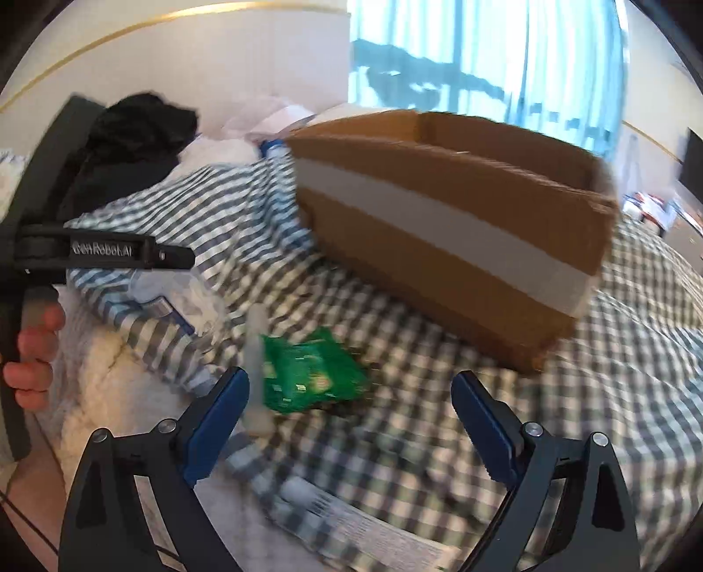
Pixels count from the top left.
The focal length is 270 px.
Input: Using depth, how far is the spot at (x=557, y=227) from the spot at (x=450, y=434)?
Output: About 14.4 cm
Input: Depth of the spot at (x=557, y=227) from the viewer?
Output: About 10.2 cm
Input: Identify whichever of the spot at (x=450, y=434) and the spot at (x=359, y=307) lies farther from the camera.
Output: The spot at (x=359, y=307)
